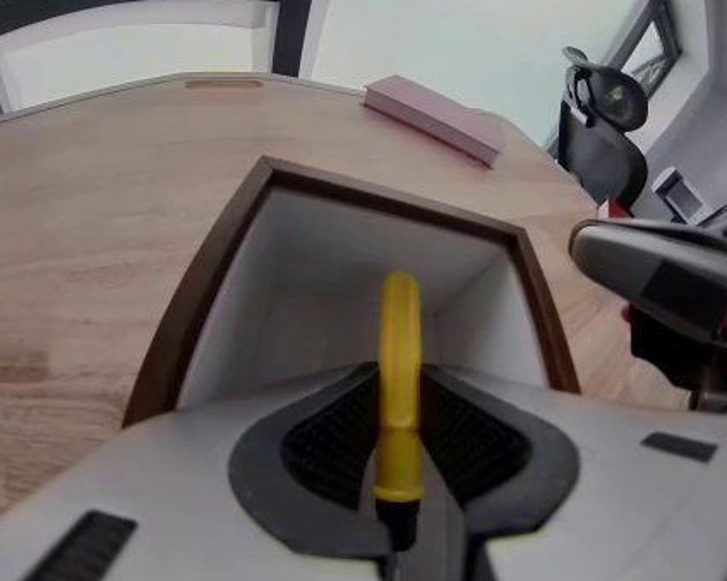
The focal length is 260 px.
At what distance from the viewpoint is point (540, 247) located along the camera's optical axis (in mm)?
269

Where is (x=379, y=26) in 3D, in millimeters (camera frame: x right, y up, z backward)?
(28, 775, -525)

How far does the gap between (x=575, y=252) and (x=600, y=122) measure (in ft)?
2.250

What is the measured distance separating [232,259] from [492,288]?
0.113 m

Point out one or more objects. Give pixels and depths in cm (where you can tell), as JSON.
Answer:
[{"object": "slim yellow-handled screwdriver", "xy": [400, 314], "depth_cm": 12.8}, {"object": "wooden bench", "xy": [21, 245]}]

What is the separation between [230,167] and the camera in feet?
0.705

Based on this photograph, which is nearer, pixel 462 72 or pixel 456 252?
pixel 456 252

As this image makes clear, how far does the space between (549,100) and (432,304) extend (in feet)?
5.148

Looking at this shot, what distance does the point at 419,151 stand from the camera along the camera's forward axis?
0.308m

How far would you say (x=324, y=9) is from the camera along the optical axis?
448 millimetres

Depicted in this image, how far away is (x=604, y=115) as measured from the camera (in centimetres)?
38.7

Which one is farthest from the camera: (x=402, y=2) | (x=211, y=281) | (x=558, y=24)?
(x=558, y=24)

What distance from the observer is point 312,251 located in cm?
12.8

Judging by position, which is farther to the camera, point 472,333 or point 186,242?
point 186,242

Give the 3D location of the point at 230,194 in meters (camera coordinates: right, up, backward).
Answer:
(-0.115, 0.077, -0.200)

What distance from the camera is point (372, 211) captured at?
0.099 metres

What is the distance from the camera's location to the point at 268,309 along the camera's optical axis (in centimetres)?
16.1

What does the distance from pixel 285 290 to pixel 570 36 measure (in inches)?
60.92
